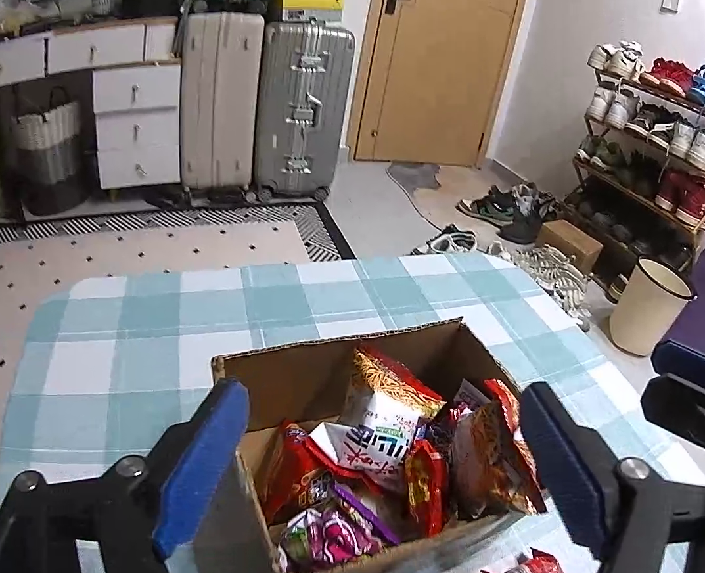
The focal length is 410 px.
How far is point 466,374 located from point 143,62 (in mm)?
1502

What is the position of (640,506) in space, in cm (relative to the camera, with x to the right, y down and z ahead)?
(5.7, 4.5, 5.7)

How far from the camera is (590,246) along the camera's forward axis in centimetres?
143.5

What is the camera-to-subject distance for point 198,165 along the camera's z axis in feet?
4.867

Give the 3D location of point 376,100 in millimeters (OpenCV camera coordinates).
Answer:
(121, -1021, 2057)

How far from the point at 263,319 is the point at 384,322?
5.59 inches

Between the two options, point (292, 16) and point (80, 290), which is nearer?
point (80, 290)

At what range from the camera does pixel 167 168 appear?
1445 millimetres

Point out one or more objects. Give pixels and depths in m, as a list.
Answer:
- desk (131, 336): 0.390 m
- cream bin (650, 310): 1.072 m
- orange noodle bag (387, 389): 0.269 m
- shoe rack (657, 139): 1.108 m
- open cardboard box (289, 382): 0.298 m

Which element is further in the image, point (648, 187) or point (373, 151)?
point (373, 151)

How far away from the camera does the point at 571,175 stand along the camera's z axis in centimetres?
188.7

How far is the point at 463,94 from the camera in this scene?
2.173 meters

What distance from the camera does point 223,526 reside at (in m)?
0.256

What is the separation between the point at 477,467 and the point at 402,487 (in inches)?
2.33

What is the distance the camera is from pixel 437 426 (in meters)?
0.273

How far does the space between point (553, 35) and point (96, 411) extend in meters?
2.571

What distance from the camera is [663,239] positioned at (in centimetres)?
127.9

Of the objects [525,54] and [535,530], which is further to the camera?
[525,54]
